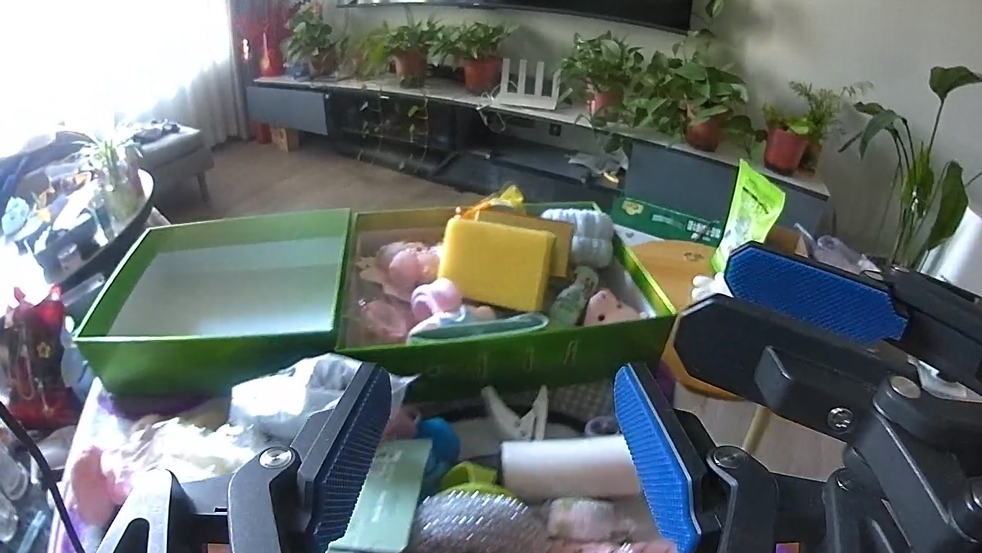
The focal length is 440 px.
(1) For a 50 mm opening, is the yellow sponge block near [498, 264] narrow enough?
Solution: Nope.
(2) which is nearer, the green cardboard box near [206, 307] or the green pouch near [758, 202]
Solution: green cardboard box
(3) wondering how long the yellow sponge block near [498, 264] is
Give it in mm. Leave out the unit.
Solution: 96
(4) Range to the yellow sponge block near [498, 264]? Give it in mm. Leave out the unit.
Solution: 378
